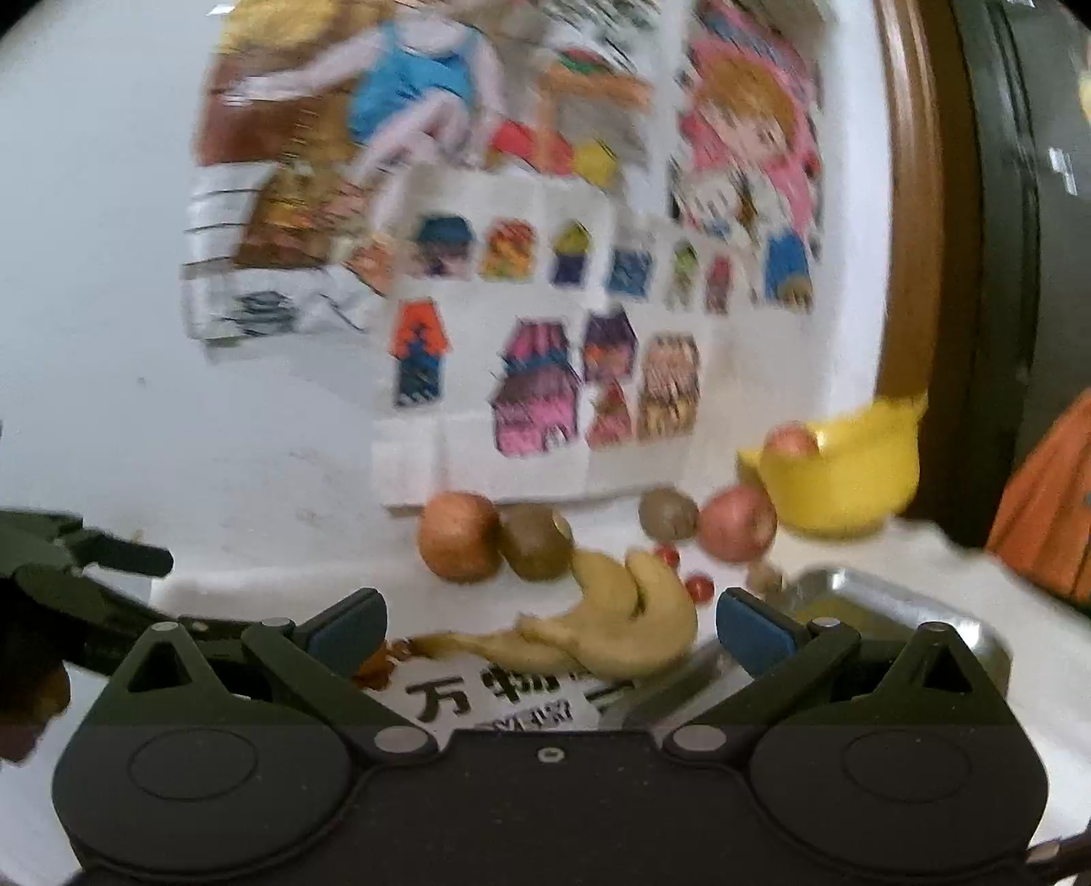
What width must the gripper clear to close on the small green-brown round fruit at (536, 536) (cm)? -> 5.4 cm
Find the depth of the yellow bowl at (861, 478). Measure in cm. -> 40.9 cm
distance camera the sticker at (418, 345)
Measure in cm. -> 36.2 cm
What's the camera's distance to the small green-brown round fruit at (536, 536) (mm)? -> 372 mm
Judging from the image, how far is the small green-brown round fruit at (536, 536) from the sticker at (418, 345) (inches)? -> 6.5 in
